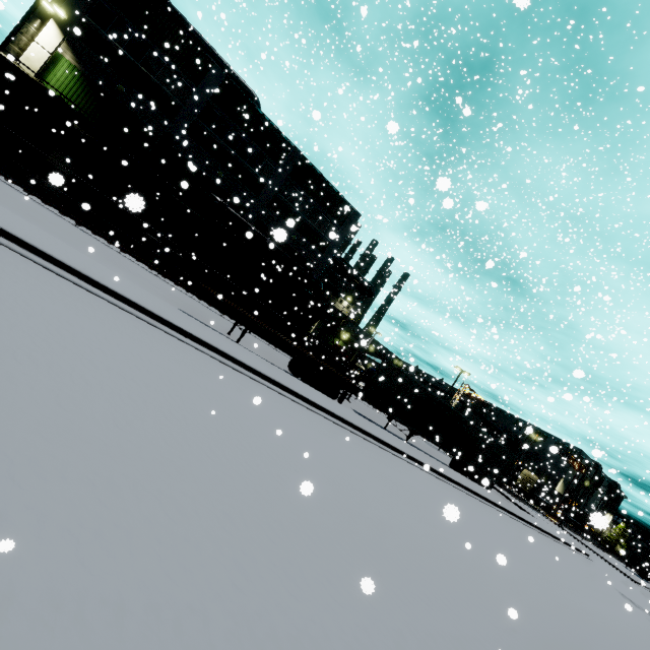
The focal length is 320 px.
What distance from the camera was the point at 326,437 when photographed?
9.86 metres

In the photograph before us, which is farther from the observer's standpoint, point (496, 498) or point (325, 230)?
point (325, 230)

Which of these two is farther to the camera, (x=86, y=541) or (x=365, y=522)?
(x=365, y=522)

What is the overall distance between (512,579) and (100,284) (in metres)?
13.3

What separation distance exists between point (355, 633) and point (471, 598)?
3.85 metres

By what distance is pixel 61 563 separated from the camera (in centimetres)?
221

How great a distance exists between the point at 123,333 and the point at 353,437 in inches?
345

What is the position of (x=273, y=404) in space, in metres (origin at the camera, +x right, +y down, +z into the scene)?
(-1.49, 2.31, 9.43)

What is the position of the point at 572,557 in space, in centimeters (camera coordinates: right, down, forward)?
(1659, 1556, 2180)

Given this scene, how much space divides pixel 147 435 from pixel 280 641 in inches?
106

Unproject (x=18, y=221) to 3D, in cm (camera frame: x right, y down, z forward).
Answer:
(-857, -288, 909)

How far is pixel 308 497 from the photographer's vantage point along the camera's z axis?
5422 mm

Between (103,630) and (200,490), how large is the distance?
71.6 inches

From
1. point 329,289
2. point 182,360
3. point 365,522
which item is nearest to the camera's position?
point 365,522

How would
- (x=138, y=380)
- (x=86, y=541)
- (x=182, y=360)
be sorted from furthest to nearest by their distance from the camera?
(x=182, y=360) > (x=138, y=380) > (x=86, y=541)

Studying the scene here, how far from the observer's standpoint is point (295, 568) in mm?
3617

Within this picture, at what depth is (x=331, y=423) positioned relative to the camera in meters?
12.3

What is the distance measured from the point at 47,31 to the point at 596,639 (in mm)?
38002

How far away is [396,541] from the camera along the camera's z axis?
6020 mm

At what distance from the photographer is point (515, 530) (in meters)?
16.6

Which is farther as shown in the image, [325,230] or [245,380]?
[325,230]

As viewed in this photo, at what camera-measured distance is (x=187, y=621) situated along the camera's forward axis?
93.3 inches

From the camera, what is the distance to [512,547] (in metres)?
12.2
